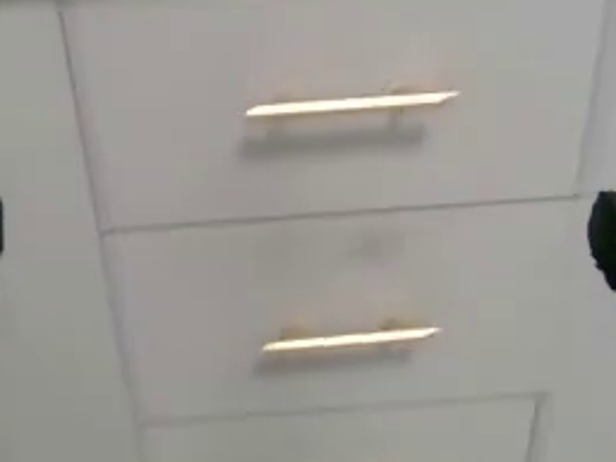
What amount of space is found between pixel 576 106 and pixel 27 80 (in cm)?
43.1

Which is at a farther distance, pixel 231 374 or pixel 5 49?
pixel 231 374

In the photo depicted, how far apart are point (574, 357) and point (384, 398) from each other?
0.631ft

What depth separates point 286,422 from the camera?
0.81 m

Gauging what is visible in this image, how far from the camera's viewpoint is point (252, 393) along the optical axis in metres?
0.78

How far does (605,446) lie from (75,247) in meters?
0.62

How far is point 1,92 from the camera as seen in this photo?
575 mm

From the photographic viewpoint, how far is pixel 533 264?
736mm

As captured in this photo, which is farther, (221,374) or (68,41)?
(221,374)

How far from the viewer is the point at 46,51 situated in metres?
0.56

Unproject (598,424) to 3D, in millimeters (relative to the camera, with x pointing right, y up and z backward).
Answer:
(308, -208, -874)

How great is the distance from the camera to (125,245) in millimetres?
665

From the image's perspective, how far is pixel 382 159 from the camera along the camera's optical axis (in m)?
0.65

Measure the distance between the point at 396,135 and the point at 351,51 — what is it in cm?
8.3

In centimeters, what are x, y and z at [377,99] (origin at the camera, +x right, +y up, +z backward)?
(5.1, 10.1, -61.0)

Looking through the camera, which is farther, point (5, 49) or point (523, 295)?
point (523, 295)

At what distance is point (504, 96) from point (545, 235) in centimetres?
14.8

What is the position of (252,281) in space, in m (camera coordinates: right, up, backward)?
(-0.051, -0.045, -0.703)

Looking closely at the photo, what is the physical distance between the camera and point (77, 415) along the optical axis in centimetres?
77.0

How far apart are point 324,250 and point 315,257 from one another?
0.01 metres

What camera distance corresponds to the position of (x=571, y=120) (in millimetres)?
661
